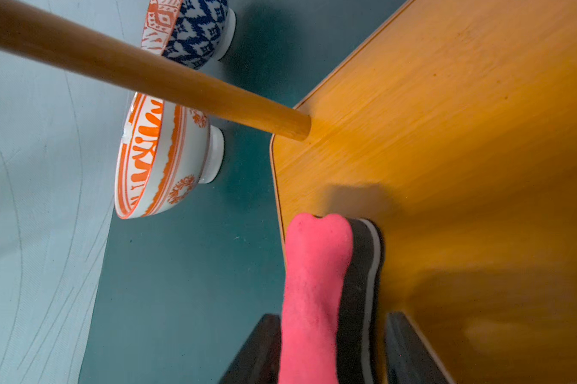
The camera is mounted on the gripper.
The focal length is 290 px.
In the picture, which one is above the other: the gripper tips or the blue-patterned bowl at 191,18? the blue-patterned bowl at 191,18
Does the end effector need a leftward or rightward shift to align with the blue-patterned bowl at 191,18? left
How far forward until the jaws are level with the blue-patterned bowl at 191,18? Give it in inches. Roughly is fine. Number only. 7
